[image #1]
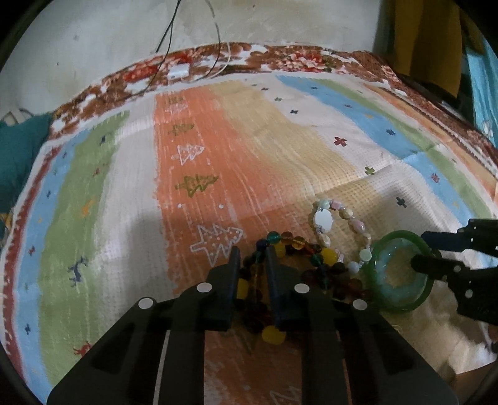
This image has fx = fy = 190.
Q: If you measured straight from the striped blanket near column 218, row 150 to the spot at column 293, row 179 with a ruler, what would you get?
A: 9.8cm.
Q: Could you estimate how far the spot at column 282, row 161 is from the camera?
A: 20.7cm.
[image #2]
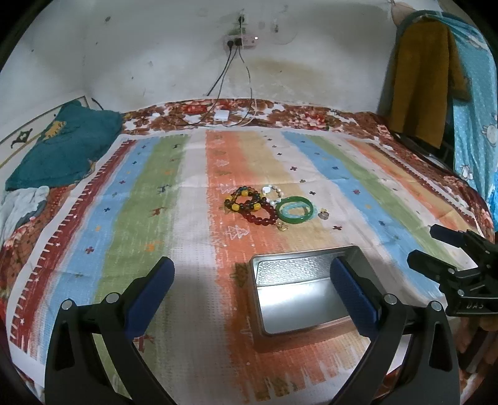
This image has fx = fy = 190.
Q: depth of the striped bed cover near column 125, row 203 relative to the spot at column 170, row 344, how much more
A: 19.2cm.
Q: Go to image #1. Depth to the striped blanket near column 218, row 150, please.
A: 22.2cm.
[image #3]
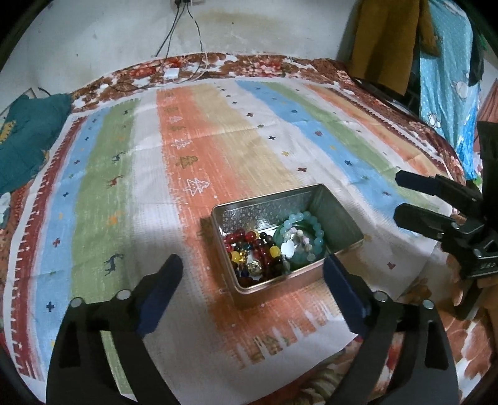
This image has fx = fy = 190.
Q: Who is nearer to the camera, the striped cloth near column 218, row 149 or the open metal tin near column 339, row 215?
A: The open metal tin.
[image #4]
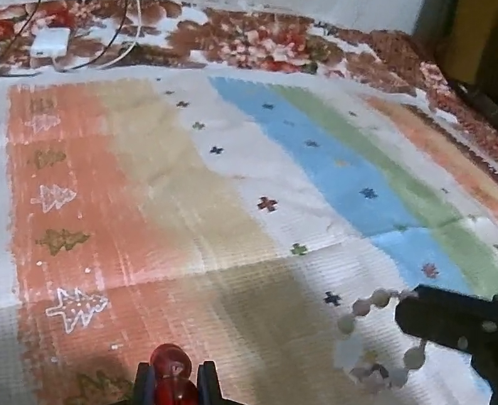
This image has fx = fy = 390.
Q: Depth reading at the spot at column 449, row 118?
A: 94.1cm.
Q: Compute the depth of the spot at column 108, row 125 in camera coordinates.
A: 44.0cm.
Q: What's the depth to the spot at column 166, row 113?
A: 49.8cm.
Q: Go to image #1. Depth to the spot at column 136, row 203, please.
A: 16.6cm.
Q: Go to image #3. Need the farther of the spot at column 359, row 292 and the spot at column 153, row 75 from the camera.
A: The spot at column 153, row 75.
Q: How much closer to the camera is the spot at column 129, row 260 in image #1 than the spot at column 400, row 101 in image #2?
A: 71.9cm.
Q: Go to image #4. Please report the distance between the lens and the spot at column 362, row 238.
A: 37.4cm.
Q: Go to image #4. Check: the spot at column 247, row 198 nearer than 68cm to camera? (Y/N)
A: Y.
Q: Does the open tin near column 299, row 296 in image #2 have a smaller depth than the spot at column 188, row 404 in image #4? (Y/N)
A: N.
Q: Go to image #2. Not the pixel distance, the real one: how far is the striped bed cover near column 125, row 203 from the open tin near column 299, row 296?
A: 38.0cm.
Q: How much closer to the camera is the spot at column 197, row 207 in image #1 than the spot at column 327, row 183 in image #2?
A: 30.6cm.
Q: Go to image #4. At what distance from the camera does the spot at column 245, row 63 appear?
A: 75.4cm.
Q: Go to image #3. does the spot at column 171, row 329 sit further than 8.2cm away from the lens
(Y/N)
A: Y.
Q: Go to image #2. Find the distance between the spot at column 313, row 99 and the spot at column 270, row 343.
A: 128.1cm.
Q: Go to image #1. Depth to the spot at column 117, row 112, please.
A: 34.2cm.
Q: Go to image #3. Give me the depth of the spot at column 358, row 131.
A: 51.6cm.
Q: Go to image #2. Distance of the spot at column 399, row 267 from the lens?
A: 25.5cm.
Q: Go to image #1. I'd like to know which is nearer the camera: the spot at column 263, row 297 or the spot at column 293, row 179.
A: The spot at column 263, row 297.
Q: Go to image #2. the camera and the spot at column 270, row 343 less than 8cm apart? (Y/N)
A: N.
